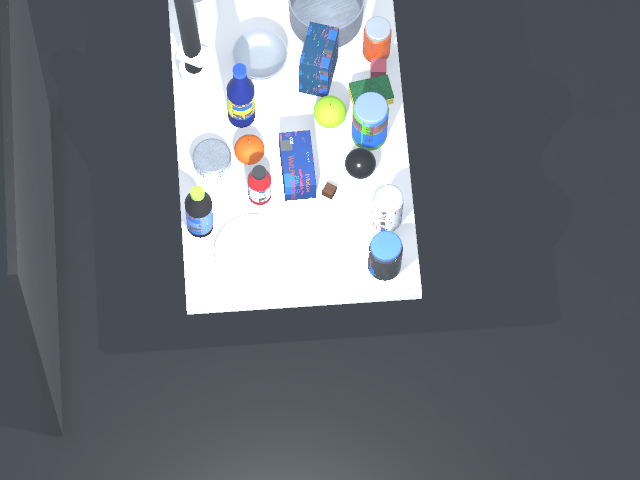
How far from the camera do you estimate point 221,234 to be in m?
5.34

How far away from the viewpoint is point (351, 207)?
5.38m

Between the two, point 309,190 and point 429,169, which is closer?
point 309,190

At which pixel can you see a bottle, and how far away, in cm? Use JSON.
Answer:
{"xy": [199, 212], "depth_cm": 523.0}

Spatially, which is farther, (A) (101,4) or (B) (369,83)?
(A) (101,4)

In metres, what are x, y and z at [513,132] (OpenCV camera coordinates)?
(0.497, -0.276, 6.316)

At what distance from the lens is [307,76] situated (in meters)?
5.41

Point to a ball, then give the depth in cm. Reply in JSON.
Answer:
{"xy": [360, 163], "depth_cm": 535.3}

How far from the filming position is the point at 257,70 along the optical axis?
5.50 meters

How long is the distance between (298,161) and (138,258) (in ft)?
3.12

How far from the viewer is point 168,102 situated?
6337mm

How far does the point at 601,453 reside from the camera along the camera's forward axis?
5.99 meters

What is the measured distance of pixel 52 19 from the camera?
6424 millimetres

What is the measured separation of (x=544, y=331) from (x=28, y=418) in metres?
1.29

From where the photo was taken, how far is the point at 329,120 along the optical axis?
17.732ft

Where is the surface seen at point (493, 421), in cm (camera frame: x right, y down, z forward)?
(42.5, 44.4, 601.9)

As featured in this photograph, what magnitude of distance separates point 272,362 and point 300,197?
0.80 meters

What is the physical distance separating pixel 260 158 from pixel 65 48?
1.18 m

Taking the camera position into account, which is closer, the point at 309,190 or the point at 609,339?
the point at 309,190
